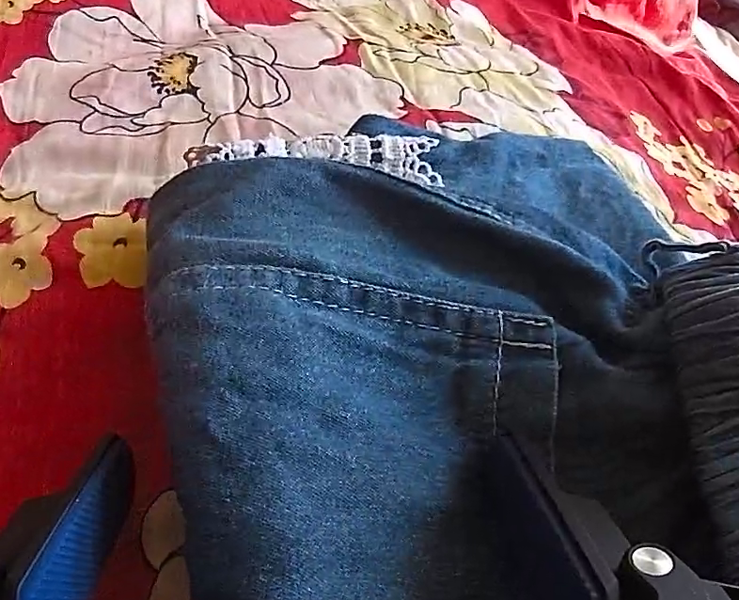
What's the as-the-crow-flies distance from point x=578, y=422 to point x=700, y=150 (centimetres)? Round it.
around 29 cm
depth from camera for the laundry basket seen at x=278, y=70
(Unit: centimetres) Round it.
not in the image
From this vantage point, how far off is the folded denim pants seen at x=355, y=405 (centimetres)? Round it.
around 11 cm
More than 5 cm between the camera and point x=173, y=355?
yes
